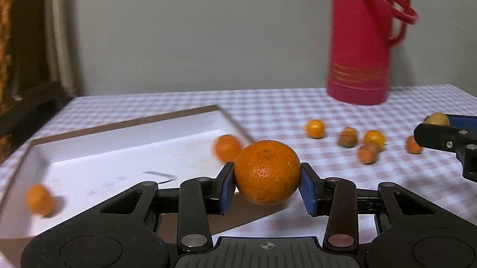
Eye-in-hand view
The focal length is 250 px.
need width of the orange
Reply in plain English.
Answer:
0.037 m or so.
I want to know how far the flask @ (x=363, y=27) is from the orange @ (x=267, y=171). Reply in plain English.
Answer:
It comes to 0.432 m.
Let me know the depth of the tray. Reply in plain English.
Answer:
0.340 m from the camera.
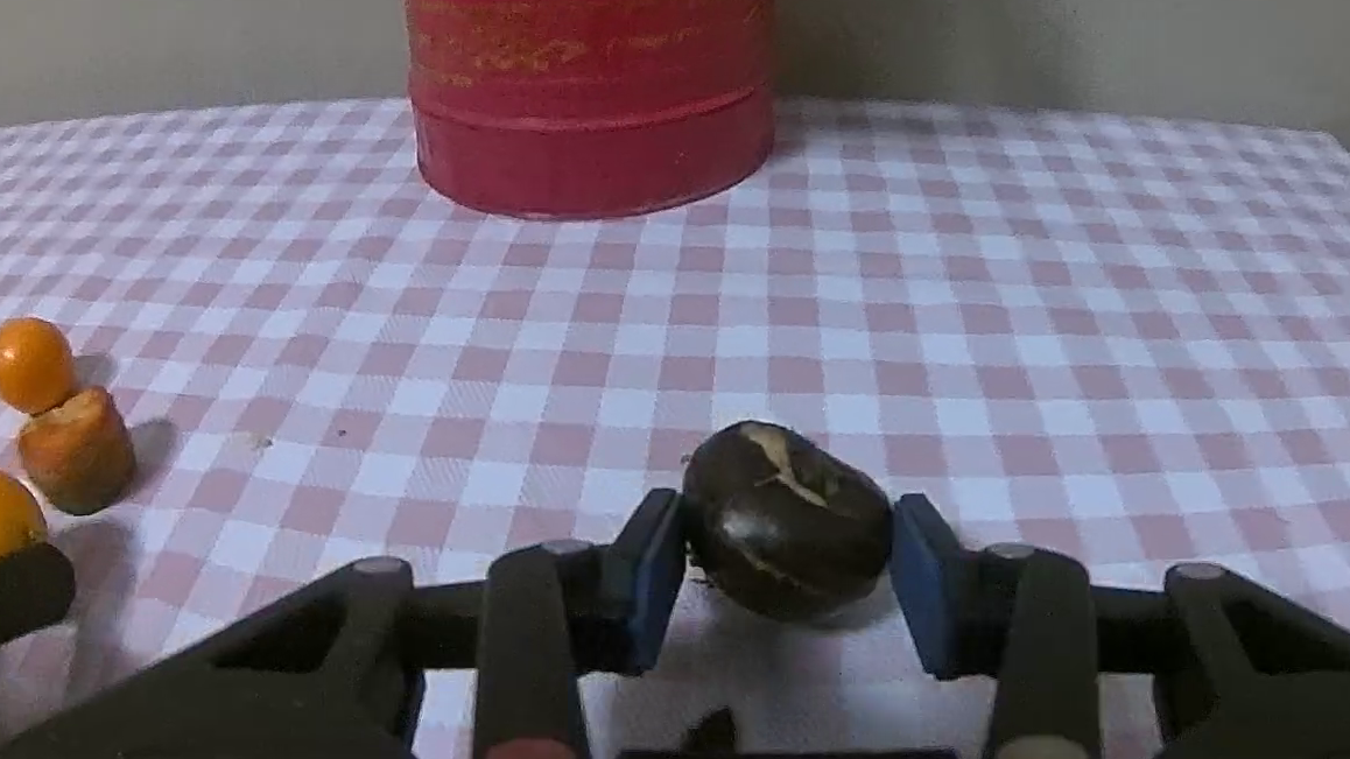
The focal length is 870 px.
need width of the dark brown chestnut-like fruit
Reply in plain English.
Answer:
0.037 m or so.
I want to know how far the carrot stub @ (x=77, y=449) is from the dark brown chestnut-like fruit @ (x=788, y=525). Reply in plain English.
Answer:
It comes to 0.187 m.
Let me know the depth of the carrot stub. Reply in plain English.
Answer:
0.166 m from the camera.
